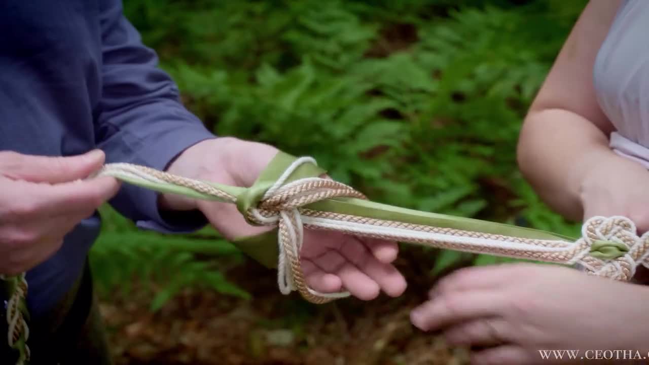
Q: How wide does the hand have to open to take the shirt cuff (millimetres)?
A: 91 mm
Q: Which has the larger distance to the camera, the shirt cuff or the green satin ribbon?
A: the shirt cuff
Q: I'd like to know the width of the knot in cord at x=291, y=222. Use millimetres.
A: 85 mm
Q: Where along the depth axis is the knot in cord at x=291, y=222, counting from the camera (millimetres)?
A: 476 mm
